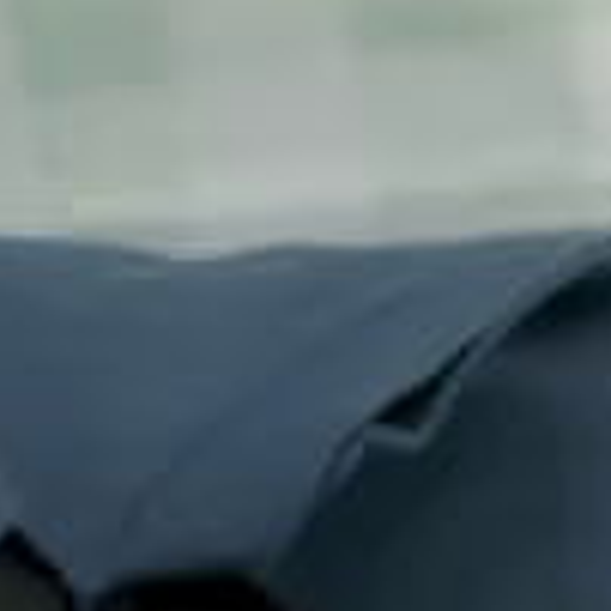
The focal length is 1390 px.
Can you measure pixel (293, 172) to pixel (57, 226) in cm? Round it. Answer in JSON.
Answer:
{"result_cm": 6}
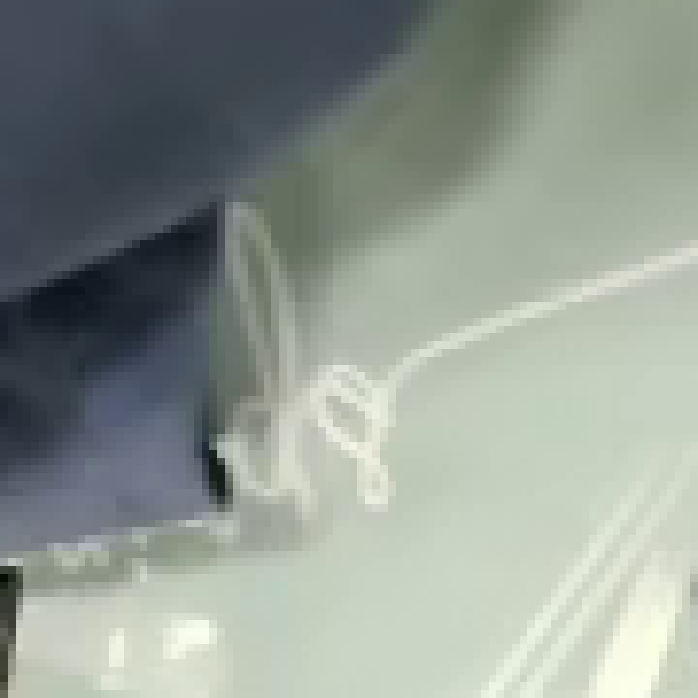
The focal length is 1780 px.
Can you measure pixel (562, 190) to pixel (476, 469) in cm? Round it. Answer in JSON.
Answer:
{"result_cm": 5}
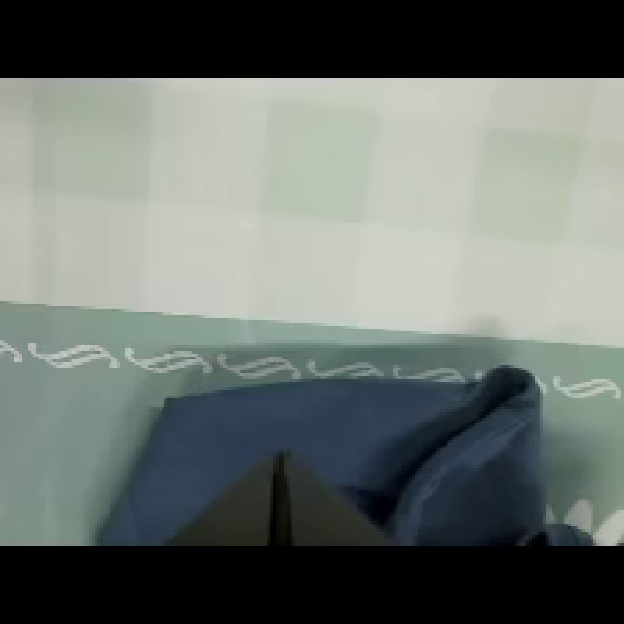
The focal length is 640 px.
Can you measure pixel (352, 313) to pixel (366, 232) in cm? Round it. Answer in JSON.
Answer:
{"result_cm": 3}
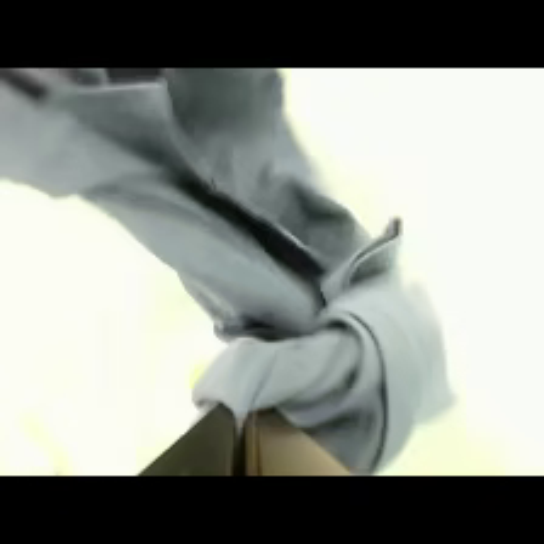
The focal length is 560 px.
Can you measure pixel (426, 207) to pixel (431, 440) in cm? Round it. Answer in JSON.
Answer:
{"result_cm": 19}
